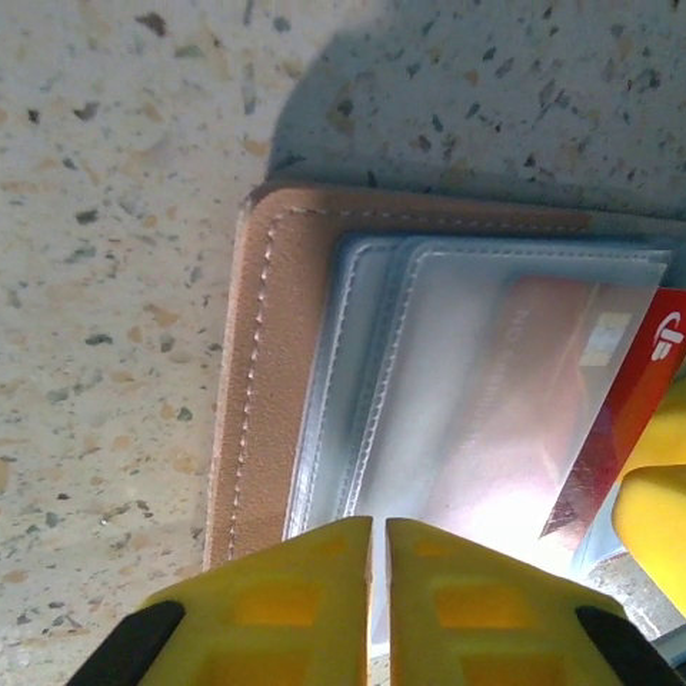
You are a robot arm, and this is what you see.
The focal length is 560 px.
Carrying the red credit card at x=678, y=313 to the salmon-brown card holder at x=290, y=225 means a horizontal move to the left in the frame.
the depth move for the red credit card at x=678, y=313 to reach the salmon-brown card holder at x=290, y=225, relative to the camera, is closer
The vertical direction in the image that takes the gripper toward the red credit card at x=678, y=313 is up.
